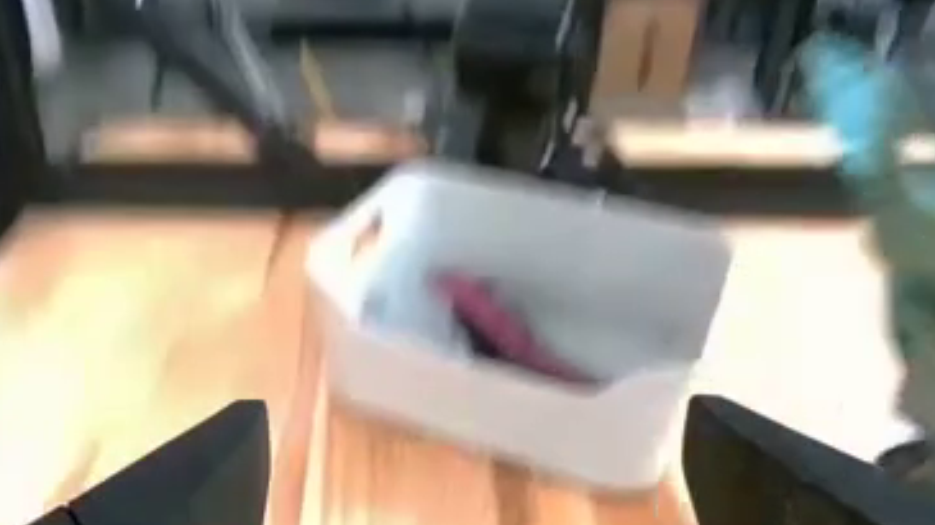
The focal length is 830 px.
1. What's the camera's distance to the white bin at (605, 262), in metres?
0.463 m.
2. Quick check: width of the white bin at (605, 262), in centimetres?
Close to 21.8 cm.
